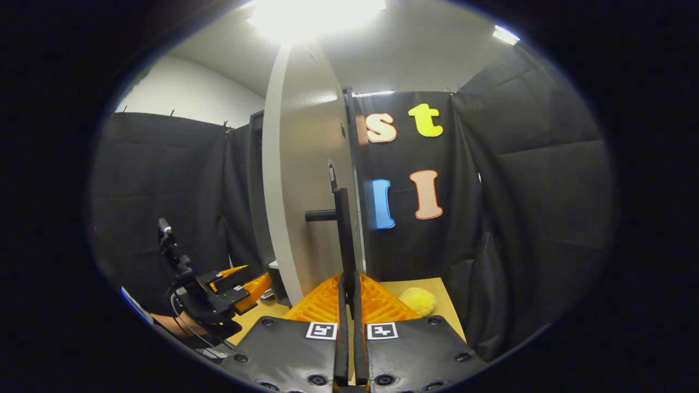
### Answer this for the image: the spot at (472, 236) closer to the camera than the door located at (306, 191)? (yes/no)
No.

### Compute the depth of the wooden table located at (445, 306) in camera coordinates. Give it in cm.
Its depth is about 50.3 centimetres.

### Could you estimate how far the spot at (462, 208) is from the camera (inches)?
It's roughly 32.9 inches from the lens.

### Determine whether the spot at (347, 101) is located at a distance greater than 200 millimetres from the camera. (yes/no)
Yes.

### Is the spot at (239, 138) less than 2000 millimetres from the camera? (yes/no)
Yes.

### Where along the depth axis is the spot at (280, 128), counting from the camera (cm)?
Approximately 10.4 centimetres.

